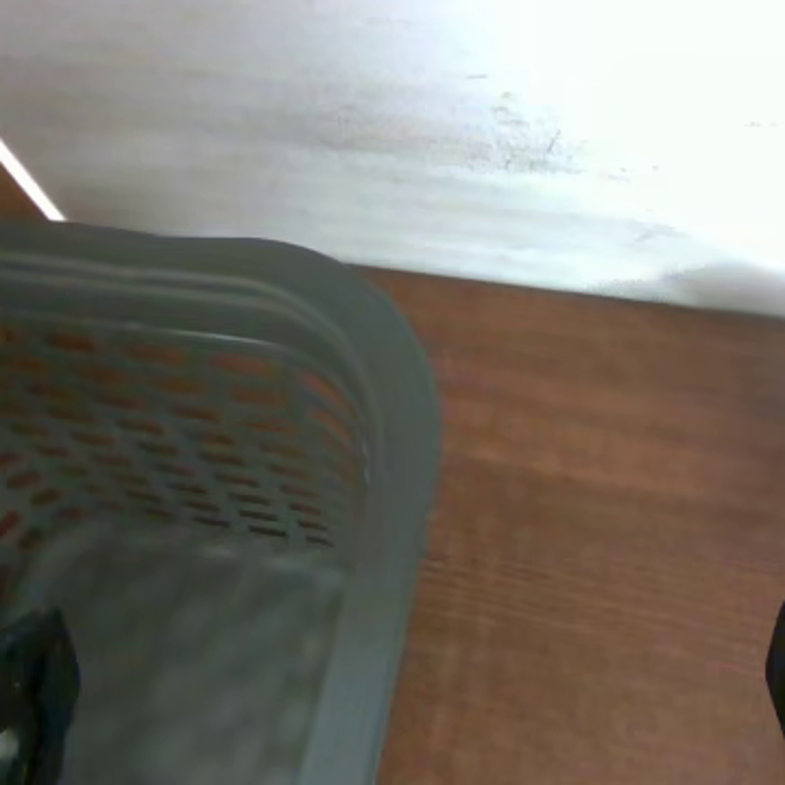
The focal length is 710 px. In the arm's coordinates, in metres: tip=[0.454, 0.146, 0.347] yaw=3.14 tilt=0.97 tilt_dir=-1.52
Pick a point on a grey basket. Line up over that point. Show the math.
Grey basket: at (88, 421)
Going straight down, the gripper lands at: (474, 755)
Error right in the image ~ -0.173 m
Error up in the image ~ 0.132 m
Image right, in the arm's axes = (cos(yaw), sin(yaw)) = (cos(3.14), sin(3.14)) = (-1.000, 0.002)
Image up, in the arm's axes = (-sin(yaw), cos(yaw)) = (-0.002, -1.000)
Move = error right * image right + error up * image up = -0.173 * (-1.000, 0.002) + 0.132 * (-0.002, -1.000) = (0.173, -0.132) m
New position = tip + move = (0.454, 0.146) + (0.173, -0.132) = (0.627, 0.014) m
Length of the move = sqrt(0.173**2 + (-0.132)**2) = 0.218 m
Lined up already (within 0.02 m)? 0.218 >= 0.02, so no
